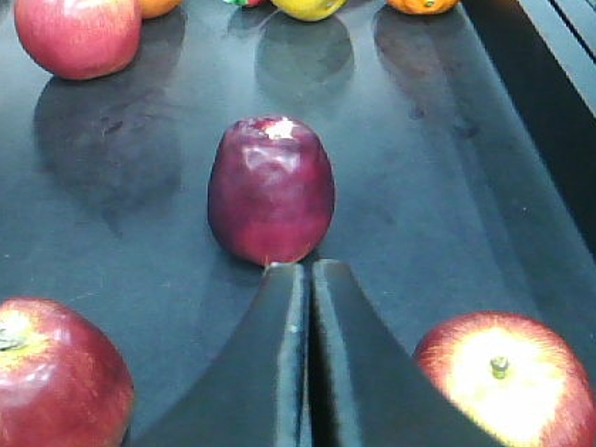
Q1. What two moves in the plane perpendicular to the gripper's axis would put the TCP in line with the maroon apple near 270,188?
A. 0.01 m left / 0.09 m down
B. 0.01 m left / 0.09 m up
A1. A.

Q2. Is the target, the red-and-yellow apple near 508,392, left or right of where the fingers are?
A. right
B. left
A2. A.

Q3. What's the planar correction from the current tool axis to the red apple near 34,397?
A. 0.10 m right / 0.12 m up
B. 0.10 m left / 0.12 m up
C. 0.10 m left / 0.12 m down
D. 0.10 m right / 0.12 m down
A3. C.

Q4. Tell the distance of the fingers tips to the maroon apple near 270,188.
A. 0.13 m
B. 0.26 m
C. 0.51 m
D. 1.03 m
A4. B.

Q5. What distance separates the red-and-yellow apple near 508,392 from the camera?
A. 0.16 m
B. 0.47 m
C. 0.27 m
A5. C.

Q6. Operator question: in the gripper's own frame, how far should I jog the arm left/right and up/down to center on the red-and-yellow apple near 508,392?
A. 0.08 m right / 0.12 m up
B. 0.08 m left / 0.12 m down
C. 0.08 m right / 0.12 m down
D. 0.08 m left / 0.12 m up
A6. C.

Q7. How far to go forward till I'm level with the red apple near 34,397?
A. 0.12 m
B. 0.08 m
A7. A.

